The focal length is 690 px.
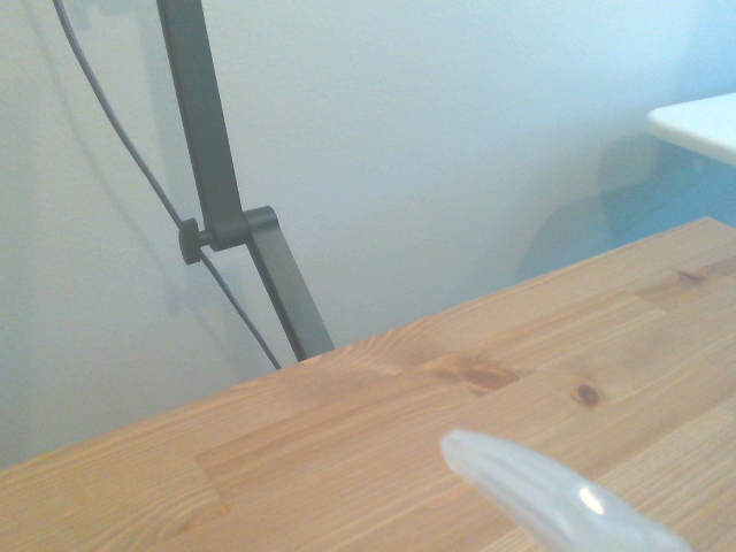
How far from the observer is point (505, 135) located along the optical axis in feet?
3.26

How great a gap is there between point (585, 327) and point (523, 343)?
61 millimetres

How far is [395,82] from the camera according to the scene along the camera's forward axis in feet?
2.74

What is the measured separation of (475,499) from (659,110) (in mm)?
810

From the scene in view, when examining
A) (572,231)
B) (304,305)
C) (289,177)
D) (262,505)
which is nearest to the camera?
(262,505)

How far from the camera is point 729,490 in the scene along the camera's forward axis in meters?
0.42

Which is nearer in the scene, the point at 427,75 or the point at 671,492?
the point at 671,492

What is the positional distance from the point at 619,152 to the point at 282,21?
0.69m

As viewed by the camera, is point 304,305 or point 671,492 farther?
point 304,305

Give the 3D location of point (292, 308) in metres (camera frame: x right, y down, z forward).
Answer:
(-0.061, 0.021, 0.590)

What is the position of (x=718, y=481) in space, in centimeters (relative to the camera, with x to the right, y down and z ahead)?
(21.3, 11.9, 42.3)

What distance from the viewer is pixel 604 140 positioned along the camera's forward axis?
1133mm

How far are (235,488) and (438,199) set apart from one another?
65.8cm

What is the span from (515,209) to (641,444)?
693 mm

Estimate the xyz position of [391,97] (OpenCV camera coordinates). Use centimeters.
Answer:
(3.2, -22.7, 84.3)

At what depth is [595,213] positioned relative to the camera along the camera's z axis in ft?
4.04

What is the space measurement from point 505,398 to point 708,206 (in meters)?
1.17

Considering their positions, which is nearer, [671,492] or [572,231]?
[671,492]

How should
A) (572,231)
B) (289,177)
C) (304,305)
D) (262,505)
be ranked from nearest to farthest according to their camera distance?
(262,505)
(304,305)
(289,177)
(572,231)

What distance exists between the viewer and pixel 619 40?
3.352 ft

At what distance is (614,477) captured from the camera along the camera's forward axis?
0.42m

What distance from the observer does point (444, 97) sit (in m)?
0.89

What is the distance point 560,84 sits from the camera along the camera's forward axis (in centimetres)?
100.2
